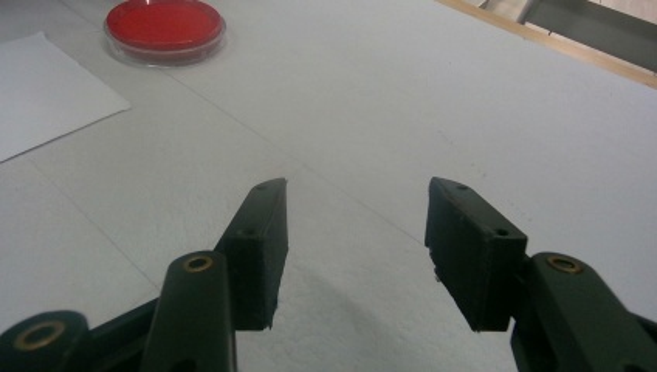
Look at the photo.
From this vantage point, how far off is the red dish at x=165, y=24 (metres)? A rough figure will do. Approximately 0.24 metres.
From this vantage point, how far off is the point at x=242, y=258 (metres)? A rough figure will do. Approximately 0.07 metres.
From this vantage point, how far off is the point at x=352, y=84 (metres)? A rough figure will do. Approximately 0.24 metres.
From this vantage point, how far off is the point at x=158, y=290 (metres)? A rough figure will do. Approximately 0.13 metres.
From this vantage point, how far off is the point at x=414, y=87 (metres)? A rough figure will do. Approximately 0.25 metres.
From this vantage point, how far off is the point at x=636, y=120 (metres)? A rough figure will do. Approximately 0.27 metres.
